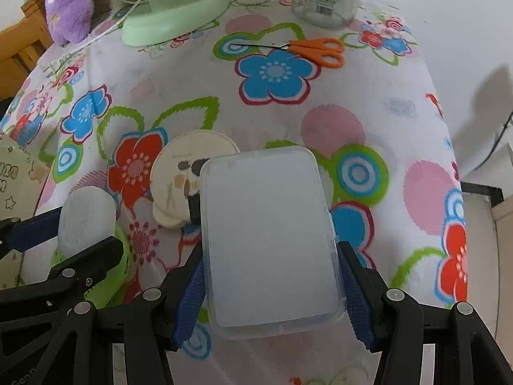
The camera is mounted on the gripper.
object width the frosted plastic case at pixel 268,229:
5.6 centimetres
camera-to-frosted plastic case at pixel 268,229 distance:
10.2 centimetres
